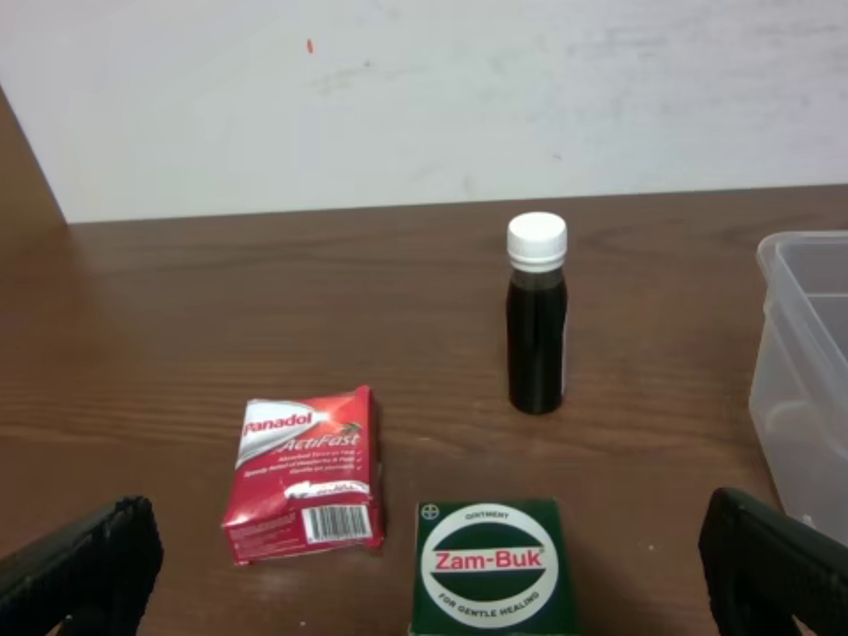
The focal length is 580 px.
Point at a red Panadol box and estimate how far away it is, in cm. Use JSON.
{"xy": [304, 472], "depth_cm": 27.3}
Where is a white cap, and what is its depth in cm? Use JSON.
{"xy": [537, 241], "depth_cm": 28.6}
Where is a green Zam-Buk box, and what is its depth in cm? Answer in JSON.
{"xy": [492, 566], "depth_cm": 23.4}
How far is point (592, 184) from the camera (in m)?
0.58
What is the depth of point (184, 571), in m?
0.28
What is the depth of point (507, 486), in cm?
29.8
